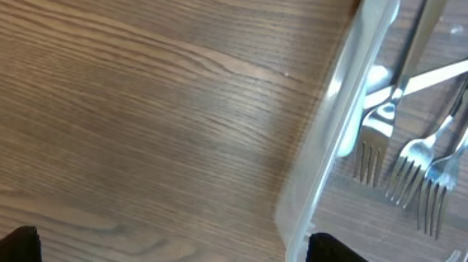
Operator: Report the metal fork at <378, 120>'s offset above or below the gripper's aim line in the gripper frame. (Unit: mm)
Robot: down: 92
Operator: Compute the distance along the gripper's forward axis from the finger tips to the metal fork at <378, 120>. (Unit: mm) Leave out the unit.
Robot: 227
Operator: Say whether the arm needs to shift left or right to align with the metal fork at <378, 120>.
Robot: right
